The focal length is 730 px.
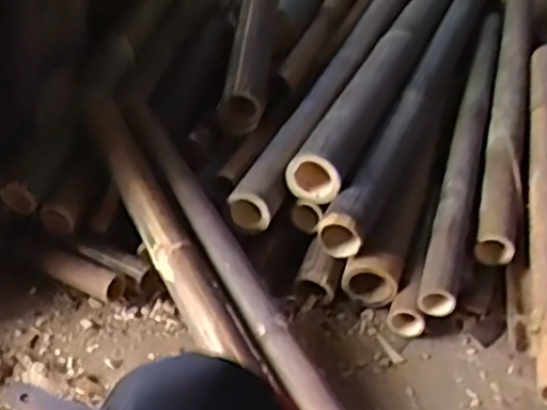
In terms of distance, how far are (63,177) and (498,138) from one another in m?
0.663

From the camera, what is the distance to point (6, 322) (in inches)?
38.75

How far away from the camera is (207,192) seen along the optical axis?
3.445 ft

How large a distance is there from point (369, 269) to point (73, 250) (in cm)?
43.1

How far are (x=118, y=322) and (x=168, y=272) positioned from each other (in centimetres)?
13.2

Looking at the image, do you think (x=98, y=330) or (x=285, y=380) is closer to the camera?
(x=285, y=380)

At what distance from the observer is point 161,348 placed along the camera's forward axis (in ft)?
3.193

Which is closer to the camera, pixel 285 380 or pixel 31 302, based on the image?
pixel 285 380

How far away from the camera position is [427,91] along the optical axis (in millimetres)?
1205

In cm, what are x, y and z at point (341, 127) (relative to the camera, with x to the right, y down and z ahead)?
(10.0, -11.4, 113.5)

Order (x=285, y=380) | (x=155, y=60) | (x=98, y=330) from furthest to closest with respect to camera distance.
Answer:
(x=155, y=60) > (x=98, y=330) > (x=285, y=380)

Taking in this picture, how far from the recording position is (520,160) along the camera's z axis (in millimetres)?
1021

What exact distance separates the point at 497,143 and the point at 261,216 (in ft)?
1.296

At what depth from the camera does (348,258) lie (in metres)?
0.988

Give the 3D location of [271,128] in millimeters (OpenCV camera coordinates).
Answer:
(-5, -119, 1180)

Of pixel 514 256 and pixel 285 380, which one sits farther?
pixel 514 256

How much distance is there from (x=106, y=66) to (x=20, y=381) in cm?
63.4

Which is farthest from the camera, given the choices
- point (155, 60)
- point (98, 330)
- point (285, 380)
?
point (155, 60)

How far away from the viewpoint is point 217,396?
427 millimetres

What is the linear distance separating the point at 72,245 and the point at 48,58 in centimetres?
38.6

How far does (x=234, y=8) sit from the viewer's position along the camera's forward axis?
4.789ft

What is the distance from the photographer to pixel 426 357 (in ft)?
3.147

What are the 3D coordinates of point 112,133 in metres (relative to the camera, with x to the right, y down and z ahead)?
(-0.229, -0.100, 1.031)
